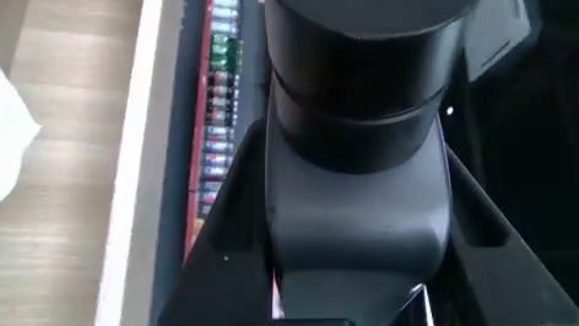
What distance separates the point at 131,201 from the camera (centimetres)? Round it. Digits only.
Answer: 50
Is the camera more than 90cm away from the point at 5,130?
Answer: no
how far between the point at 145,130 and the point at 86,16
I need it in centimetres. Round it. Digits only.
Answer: 34
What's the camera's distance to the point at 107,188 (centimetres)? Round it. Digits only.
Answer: 64
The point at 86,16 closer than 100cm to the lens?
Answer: yes
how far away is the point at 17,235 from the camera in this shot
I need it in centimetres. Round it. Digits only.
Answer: 60
